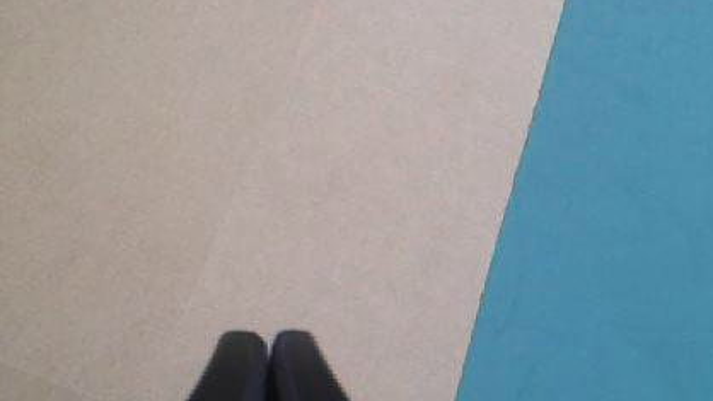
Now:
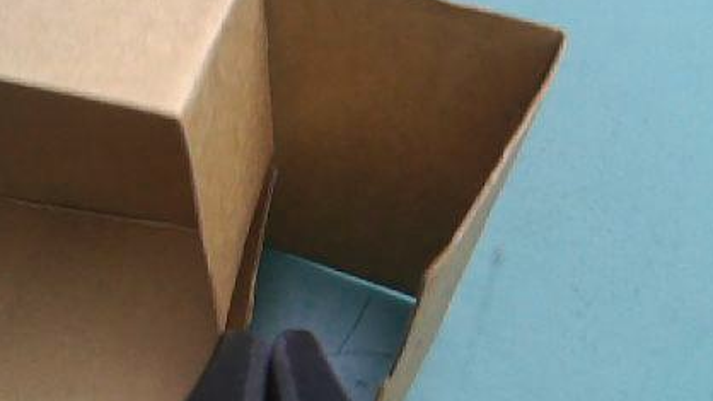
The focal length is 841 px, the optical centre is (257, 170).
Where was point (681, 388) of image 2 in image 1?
[700, 37]
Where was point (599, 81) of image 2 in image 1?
out of view
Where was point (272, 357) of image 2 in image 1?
on the gripper
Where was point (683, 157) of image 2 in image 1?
out of view
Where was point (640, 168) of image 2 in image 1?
out of view
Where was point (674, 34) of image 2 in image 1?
out of view
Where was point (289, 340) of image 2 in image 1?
on the gripper
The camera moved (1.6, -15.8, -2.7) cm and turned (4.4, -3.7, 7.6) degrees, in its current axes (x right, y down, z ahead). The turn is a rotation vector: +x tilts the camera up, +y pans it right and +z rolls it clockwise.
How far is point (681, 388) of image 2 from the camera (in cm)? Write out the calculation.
Same point in image 1: (700, 37)
Lens distortion: small
Without the rotation = (700, 37) rotated by (-4.4, 3.7, -7.6) degrees = (748, 37)
Shift in y = 37 - 388 = -351 px
Pixels from centre = 37 - 170 = -133 px
Depth = (focal length * move down - pixels from centre * move ahead) / shift = (841 * (-15.8) - (-133) * (-2.7)) / (-351) = (-13287.8 - 359.1) / (-351) = -13646.9 / (-351) = 38.9 cm
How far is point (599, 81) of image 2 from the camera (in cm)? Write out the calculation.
Same point in image 1: out of view, so can't triangulate
Depth by eye ≈ 47.0 cm
